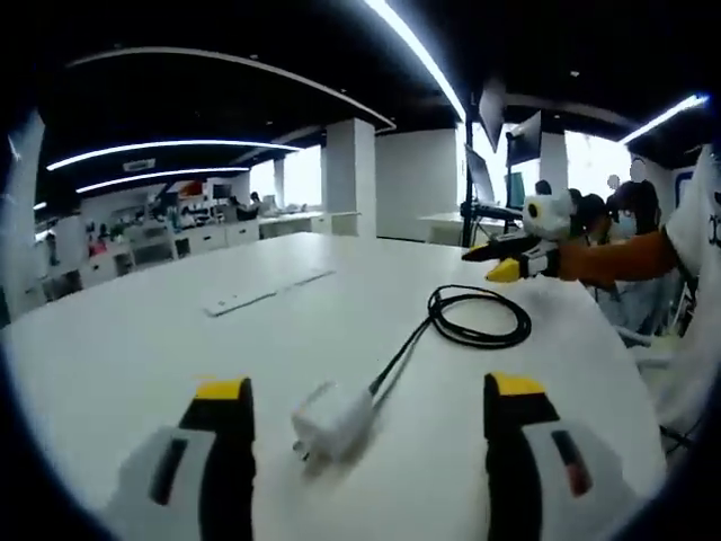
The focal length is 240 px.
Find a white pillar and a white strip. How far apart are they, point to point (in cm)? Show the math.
White pillar: at (349, 179), depth ≈ 436.1 cm
White strip: at (188, 141), depth ≈ 321.5 cm
Gap across the image ≈ 330.7 cm
Depth gap = 436.1 - 321.5 = 114.6 cm
Straight-line distance = sqrt(gap across the image^2 + depth gap^2) = sqrt(330.7^2 + 114.6^2) = 350.0 cm
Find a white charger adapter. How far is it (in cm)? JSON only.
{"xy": [331, 419], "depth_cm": 11.9}
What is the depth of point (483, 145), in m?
3.60
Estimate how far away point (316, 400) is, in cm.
13.2
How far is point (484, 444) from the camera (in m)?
0.12
